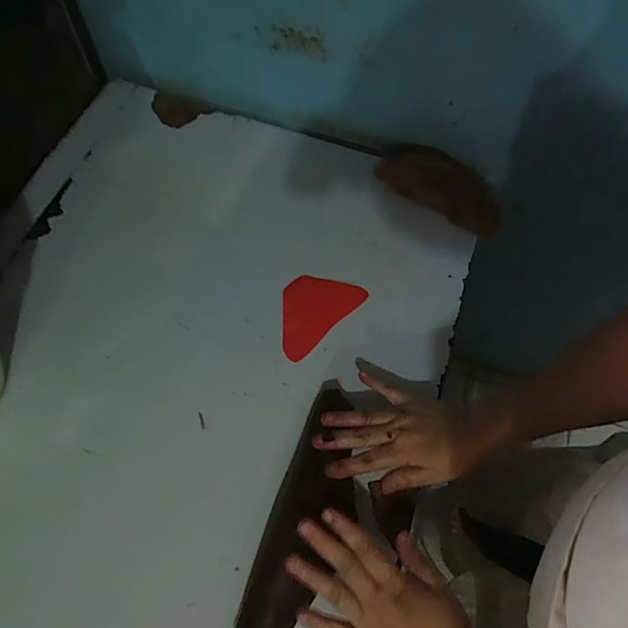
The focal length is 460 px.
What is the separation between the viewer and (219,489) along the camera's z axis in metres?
0.538

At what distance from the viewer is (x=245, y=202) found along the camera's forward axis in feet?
2.335

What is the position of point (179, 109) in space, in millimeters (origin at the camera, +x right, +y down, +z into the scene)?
(-216, -328, 743)

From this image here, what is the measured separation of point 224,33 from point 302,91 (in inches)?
5.37

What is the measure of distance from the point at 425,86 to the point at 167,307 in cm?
47.8

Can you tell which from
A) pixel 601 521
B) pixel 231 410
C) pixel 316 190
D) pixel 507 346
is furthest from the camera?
pixel 507 346

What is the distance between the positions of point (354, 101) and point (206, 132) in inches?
9.31

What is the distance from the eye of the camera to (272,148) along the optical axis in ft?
2.377

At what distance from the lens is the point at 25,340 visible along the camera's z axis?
57.6 centimetres

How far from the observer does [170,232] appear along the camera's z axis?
0.699m

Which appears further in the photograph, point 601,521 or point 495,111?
point 495,111

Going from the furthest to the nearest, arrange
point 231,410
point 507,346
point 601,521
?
1. point 507,346
2. point 231,410
3. point 601,521

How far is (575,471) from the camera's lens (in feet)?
1.374

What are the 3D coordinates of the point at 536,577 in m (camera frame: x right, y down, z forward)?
(0.163, 0.192, 0.339)

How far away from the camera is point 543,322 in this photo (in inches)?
36.29

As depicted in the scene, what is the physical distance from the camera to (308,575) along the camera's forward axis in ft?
1.410

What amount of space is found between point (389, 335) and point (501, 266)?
37.5cm

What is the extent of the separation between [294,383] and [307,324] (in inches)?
3.35

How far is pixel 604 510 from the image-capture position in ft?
1.025

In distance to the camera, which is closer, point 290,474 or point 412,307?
point 290,474

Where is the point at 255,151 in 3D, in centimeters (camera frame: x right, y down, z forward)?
(-9.1, -25.3, 72.1)

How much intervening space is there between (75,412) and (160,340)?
0.131m

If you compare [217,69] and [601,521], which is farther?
[217,69]
